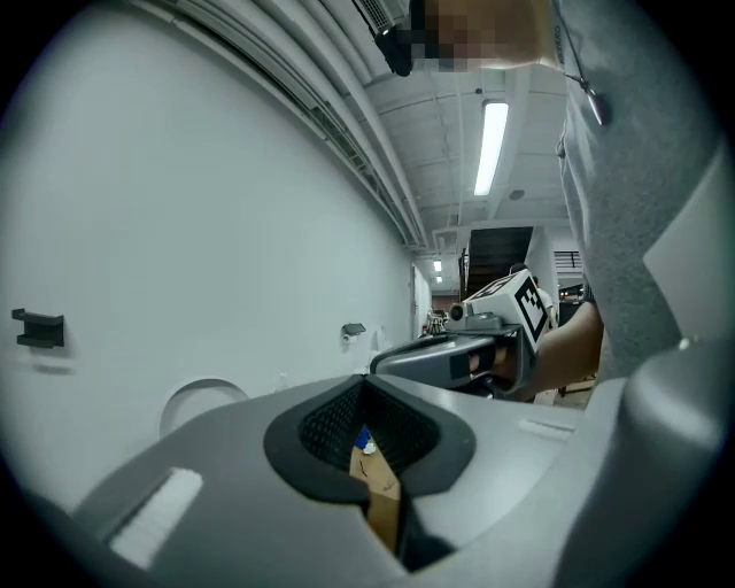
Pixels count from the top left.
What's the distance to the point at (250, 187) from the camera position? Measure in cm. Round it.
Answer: 72
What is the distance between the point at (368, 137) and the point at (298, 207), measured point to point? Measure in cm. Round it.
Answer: 95
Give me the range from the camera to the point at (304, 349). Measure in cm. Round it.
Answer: 105
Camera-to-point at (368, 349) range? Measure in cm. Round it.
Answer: 187
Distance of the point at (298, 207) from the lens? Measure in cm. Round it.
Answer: 103
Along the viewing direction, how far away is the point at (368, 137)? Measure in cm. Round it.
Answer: 122
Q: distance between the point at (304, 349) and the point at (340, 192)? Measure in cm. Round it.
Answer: 139
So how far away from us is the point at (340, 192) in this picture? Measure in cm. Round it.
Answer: 149
